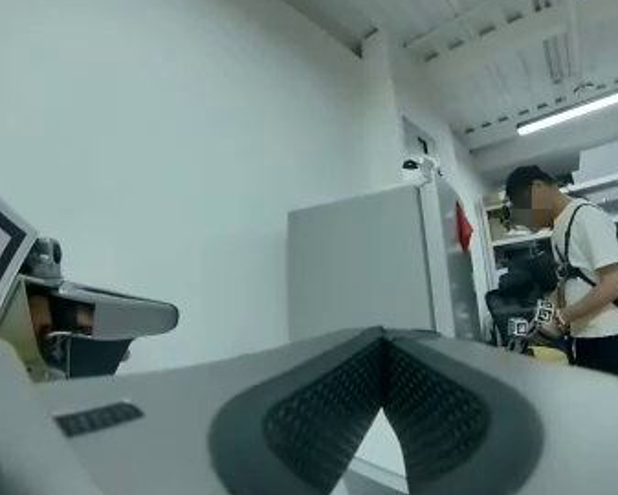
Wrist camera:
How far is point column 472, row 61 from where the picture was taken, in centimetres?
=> It's roughly 154.2 centimetres from the lens.
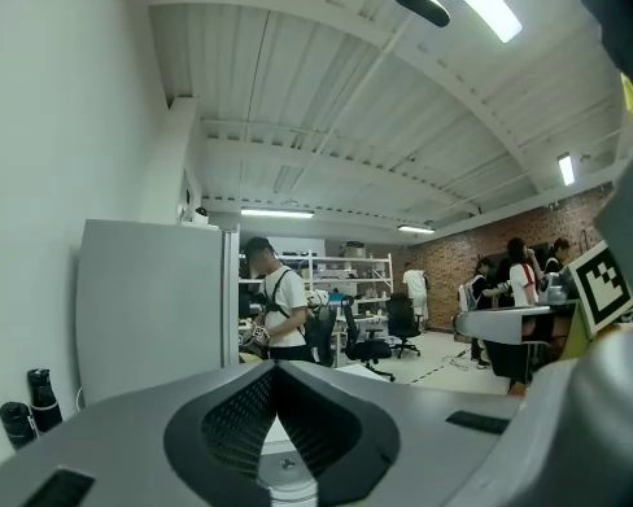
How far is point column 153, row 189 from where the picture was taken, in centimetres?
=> It's roughly 100.7 centimetres from the lens.
